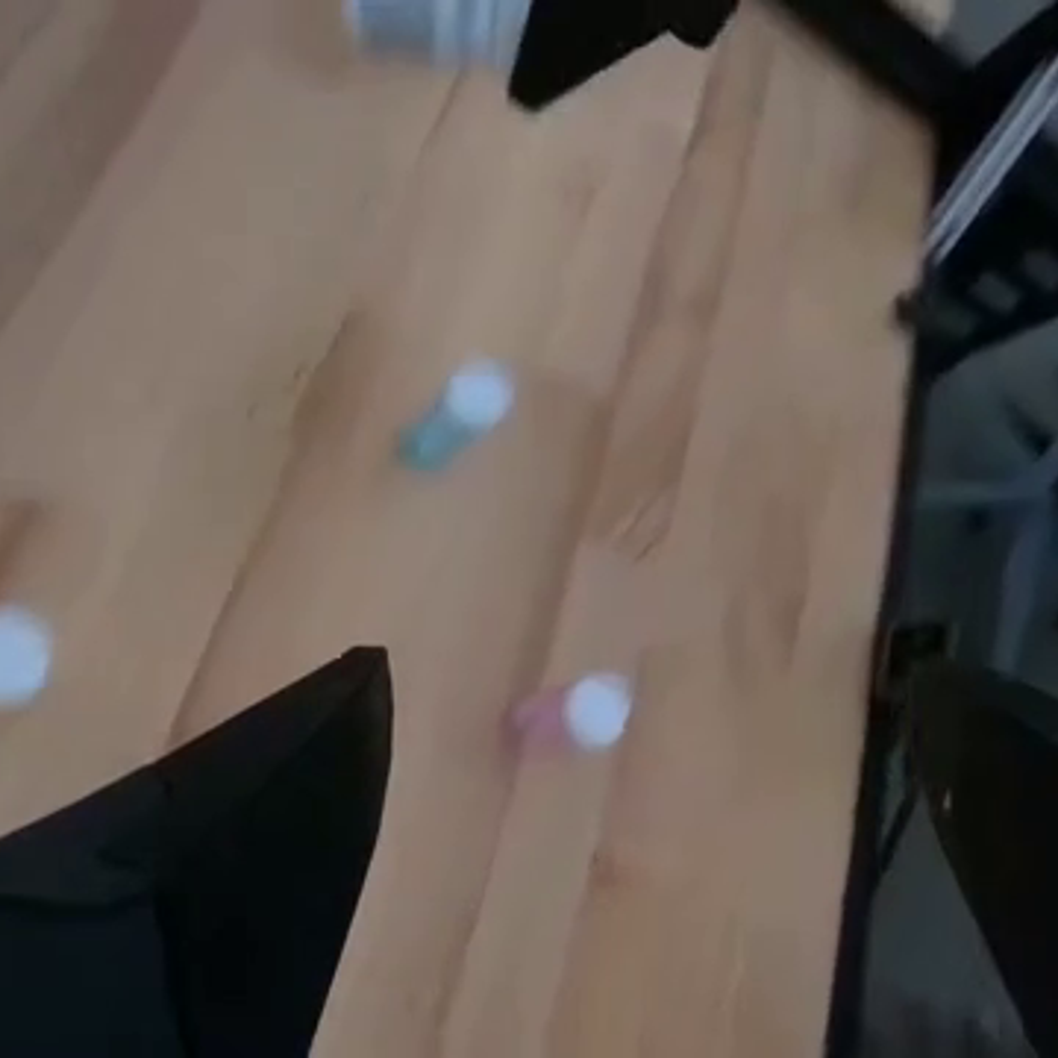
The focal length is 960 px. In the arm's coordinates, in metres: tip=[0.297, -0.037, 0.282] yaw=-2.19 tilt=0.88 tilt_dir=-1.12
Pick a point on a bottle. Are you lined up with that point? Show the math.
Bottle: at (468, 412)
Going straight down, the gripper lands at: (209, 860)
Error right in the image ~ 0.061 m
Error up in the image ~ 0.164 m
Image right, in the arm's axes = (cos(yaw), sin(yaw)) = (cos(-2.19), sin(-2.19)) = (-0.580, -0.814)
Image up, in the arm's axes = (-sin(yaw), cos(yaw)) = (0.814, -0.580)
Move = error right * image right + error up * image up = 0.061 * (-0.580, -0.814) + 0.164 * (0.814, -0.580) = (0.098, -0.145) m
Goal = tip + move = (0.297, -0.037) + (0.098, -0.145) = (0.395, -0.182) m
Distance to move = sqrt(0.098**2 + (-0.145)**2) = 0.175 m
Lined up (within 0.02 m)? 0.175 >= 0.02, so no
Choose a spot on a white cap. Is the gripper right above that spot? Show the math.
White cap: at (598, 703)
Going straight down, the gripper lands at: (209, 860)
Error right in the image ~ 0.124 m
Error up in the image ~ 0.059 m
Image right, in the arm's axes = (cos(yaw), sin(yaw)) = (cos(-2.19), sin(-2.19)) = (-0.580, -0.814)
Image up, in the arm's axes = (-sin(yaw), cos(yaw)) = (0.814, -0.580)
Move = error right * image right + error up * image up = 0.124 * (-0.580, -0.814) + 0.059 * (0.814, -0.580) = (-0.024, -0.135) m
Goal = tip + move = (0.297, -0.037) + (-0.024, -0.135) = (0.273, -0.172) m
Distance to move = sqrt((-0.024)**2 + (-0.135)**2) = 0.137 m
Lined up (within 0.02 m)? 0.137 >= 0.02, so no
